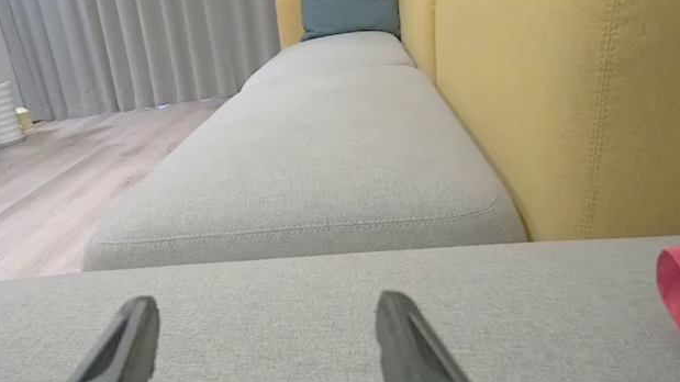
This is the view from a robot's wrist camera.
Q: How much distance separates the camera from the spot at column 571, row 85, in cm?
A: 57.4
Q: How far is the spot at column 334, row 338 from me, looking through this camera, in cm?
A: 32.7
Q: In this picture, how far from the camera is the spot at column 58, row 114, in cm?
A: 391.6
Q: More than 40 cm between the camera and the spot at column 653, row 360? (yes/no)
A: no
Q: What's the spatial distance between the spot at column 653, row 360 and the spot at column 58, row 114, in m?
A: 4.323
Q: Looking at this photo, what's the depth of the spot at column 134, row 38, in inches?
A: 147.3
